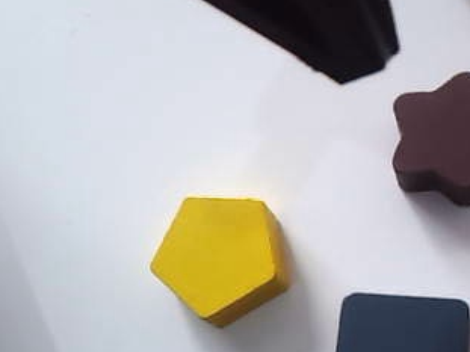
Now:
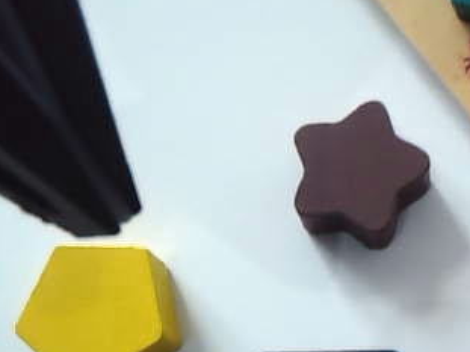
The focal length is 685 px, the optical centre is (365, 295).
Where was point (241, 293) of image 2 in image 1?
[341, 244]
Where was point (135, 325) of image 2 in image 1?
[251, 267]
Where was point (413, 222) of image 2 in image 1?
out of view
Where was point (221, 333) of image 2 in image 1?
[323, 278]
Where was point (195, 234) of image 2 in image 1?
[302, 192]
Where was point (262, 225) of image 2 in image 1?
[361, 185]
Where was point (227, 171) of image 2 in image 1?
[331, 136]
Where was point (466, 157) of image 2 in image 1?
out of view
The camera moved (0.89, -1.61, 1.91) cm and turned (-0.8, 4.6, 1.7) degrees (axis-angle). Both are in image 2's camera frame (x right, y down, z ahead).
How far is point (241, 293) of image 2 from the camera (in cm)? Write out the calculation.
Same point in image 1: (341, 244)
Lens distortion: small
Corrected for the turn = (341, 244) rotated by (0.8, -4.6, -1.7) degrees = (284, 236)
Parallax in y = 236 - 293 = -57 px
Pixels from centre = 236 - 295 = -59 px
Depth = (focal length · move down - pixels from centre · move ahead) / parallax = (685 · (-1.61) - (-59) · 1.91) / (-57) = (-1102.85 - (-112.69)) / (-57) = -990.16 / (-57) = 17.4 cm
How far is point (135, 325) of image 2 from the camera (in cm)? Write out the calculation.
Same point in image 1: (251, 267)
Lens distortion: small
Corrected for the turn = (251, 267) rotated by (0.8, -4.6, -1.7) degrees = (193, 261)
Parallax in y = 261 - 325 = -64 px
Pixels from centre = 261 - 295 = -34 px
Depth = (focal length · move down - pixels from centre · move ahead) / parallax = (685 · (-1.61) - (-34) · 1.91) / (-64) = (-1102.85 - (-64.94)) / (-64) = -1037.91 / (-64) = 16.2 cm
